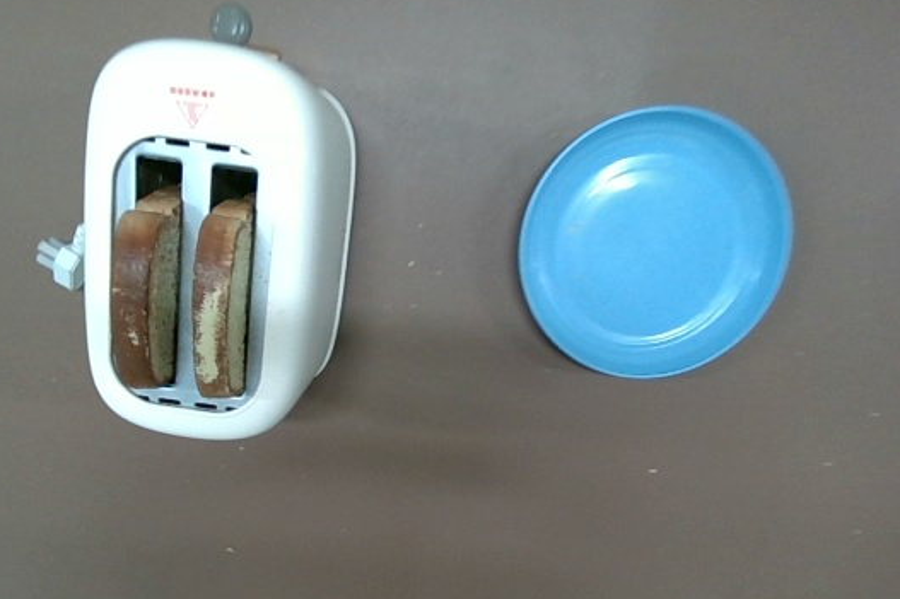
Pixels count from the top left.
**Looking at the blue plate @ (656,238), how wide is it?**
20.0 cm.

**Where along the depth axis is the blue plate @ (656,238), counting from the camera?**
49.9 cm.

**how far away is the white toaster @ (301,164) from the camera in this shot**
35.3 cm.

